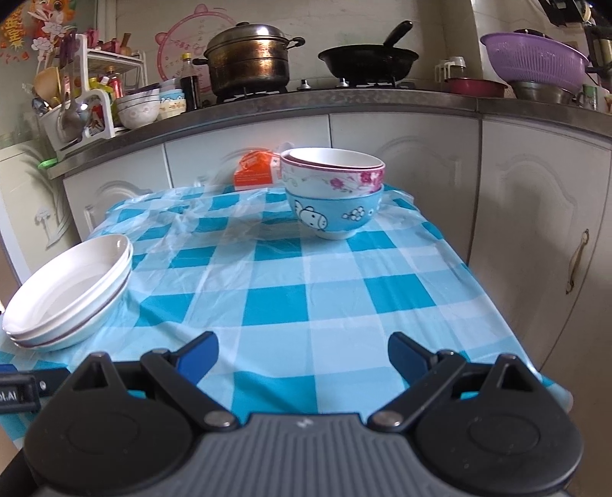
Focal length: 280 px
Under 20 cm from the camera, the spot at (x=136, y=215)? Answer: no
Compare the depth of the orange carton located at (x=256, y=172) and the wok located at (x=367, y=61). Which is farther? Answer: It would be the wok.
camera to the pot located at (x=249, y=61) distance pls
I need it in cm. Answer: About 59 cm.
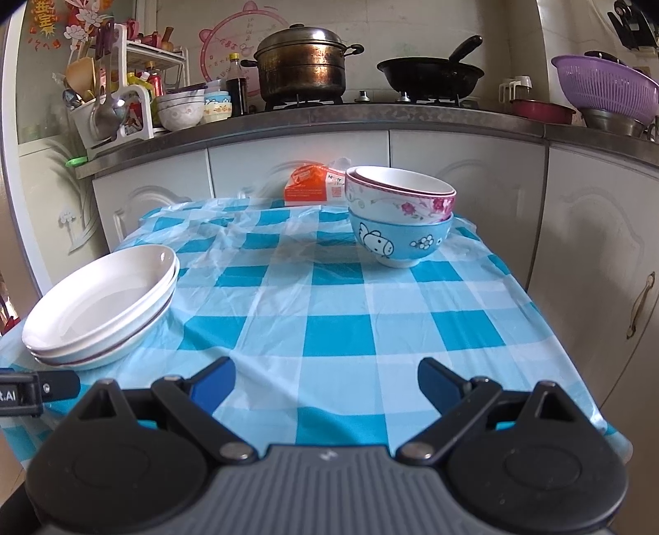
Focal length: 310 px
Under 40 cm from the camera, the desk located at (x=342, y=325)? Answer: yes
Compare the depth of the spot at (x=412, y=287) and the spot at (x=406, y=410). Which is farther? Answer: It would be the spot at (x=412, y=287).
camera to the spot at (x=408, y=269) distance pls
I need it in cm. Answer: About 33 cm.
